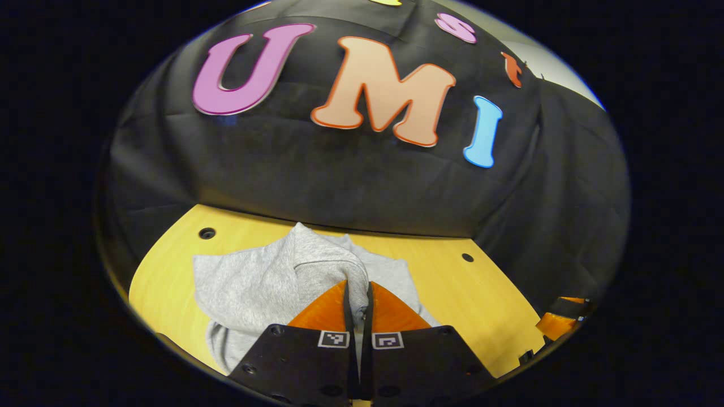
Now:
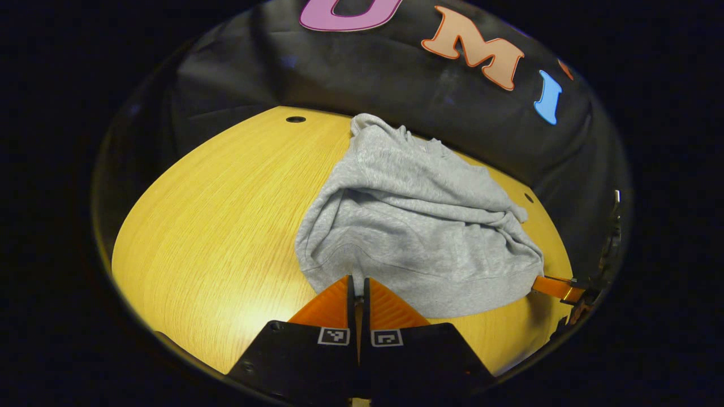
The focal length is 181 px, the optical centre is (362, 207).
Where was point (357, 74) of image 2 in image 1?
[254, 172]
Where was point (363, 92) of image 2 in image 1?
[267, 191]
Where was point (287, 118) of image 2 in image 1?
[200, 232]
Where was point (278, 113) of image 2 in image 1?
[196, 218]
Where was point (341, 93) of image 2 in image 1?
[245, 194]
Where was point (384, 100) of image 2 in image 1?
[286, 199]
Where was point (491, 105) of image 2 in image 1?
[411, 176]
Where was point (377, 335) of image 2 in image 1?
on the gripper
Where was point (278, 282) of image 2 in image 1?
out of view
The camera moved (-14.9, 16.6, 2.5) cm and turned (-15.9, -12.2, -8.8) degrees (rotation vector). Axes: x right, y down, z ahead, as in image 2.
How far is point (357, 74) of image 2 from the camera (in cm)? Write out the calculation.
Match in image 1: (254, 172)
Lens distortion: too large to triangulate
Depth by eye ≈ 36.2 cm
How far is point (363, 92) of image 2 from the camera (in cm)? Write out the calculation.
Match in image 1: (267, 191)
Lens distortion: too large to triangulate
Depth by eye ≈ 40.7 cm
